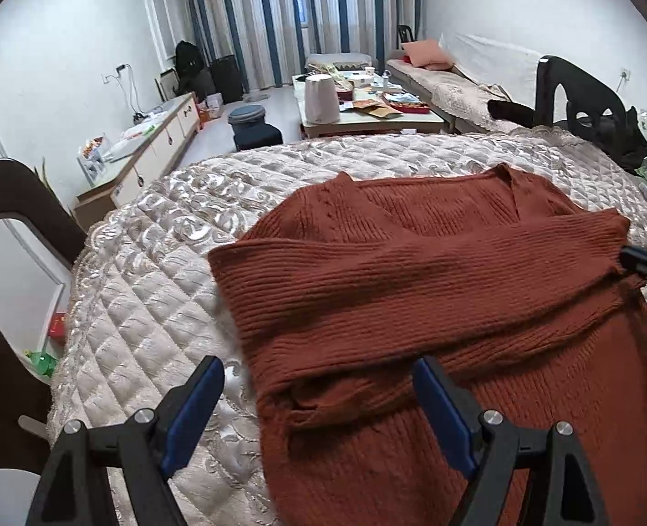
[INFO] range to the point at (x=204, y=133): 222.0 cm
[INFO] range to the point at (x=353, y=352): 12.2 cm
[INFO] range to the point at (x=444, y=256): 16.2 cm
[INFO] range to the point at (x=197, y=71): 222.7 cm
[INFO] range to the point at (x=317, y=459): 10.3 cm
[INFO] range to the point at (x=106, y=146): 117.5 cm
